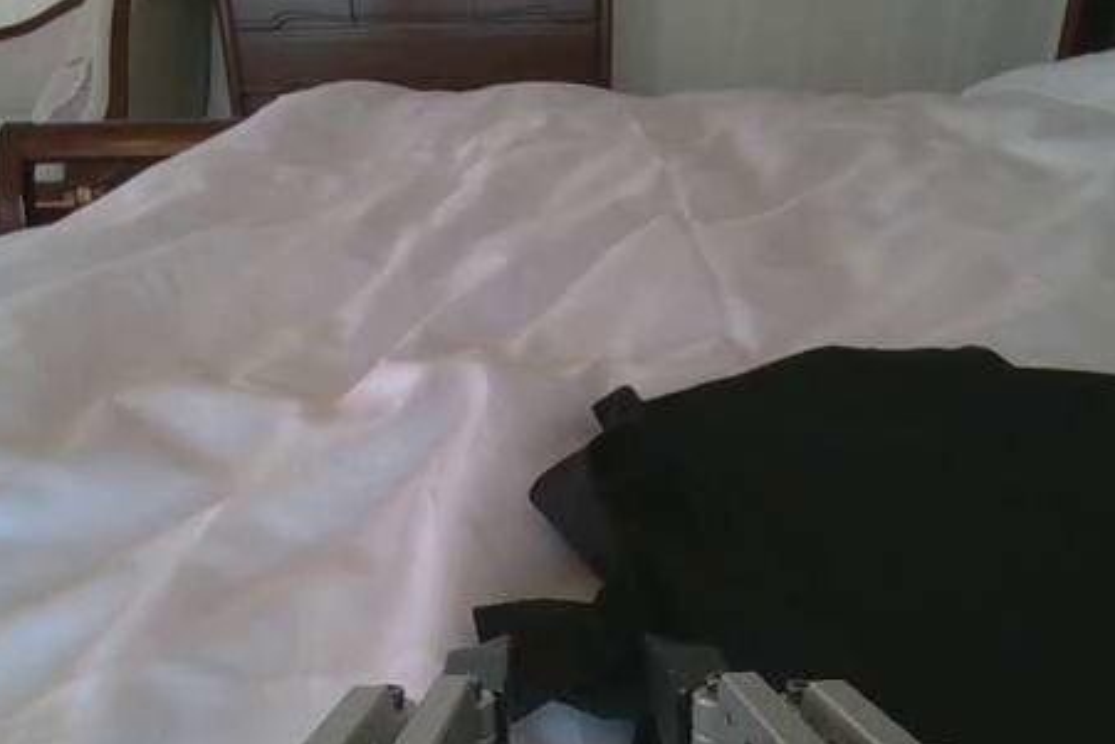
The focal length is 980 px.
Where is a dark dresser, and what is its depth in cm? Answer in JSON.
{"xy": [441, 13], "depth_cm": 277.2}
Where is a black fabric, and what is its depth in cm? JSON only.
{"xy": [1056, 562], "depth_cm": 29.5}
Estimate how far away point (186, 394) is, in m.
0.425
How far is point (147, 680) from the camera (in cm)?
25.4
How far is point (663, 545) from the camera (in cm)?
28.1
